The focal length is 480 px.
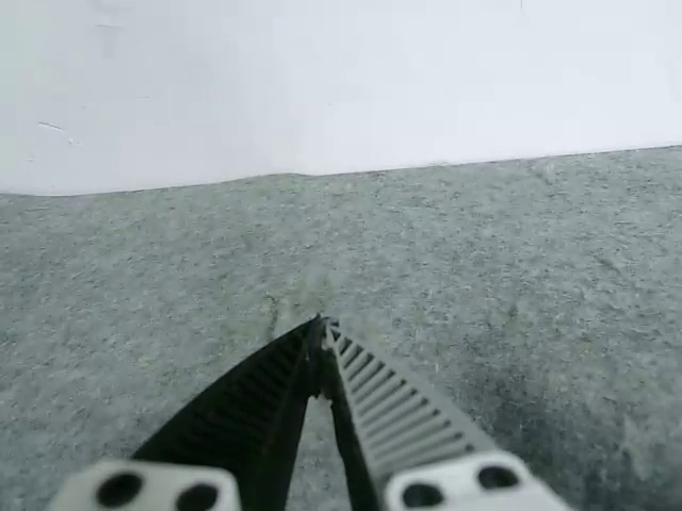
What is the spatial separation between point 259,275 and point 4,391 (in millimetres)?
164

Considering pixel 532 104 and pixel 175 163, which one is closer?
pixel 532 104

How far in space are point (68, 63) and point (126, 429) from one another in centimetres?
33.3

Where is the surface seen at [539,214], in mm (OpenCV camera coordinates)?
(147, -31, 357)

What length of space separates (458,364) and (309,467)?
93 millimetres

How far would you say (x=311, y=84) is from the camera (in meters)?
0.412

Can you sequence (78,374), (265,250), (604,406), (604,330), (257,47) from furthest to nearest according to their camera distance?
(257,47) > (265,250) > (78,374) > (604,330) > (604,406)

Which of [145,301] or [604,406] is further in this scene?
[145,301]

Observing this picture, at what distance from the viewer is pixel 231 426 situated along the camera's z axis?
3.61 inches

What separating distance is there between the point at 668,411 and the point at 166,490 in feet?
0.750

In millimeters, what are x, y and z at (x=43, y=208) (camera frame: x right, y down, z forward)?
(-292, -47, 474)

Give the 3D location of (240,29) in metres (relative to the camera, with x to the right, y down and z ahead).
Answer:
(-0.081, -0.183, 0.390)

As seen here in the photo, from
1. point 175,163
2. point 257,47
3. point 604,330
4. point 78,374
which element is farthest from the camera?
point 175,163

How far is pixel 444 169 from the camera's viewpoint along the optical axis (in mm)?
431

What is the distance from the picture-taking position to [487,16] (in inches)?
14.61

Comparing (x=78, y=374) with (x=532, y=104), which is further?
(x=532, y=104)

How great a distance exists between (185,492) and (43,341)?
11.48 inches

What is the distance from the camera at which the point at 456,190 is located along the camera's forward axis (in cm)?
40.1

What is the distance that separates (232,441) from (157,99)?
41.0cm

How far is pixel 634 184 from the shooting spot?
372mm

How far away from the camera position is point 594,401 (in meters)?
0.226

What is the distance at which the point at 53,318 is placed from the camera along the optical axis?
0.329 metres

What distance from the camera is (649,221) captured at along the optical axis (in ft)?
1.090
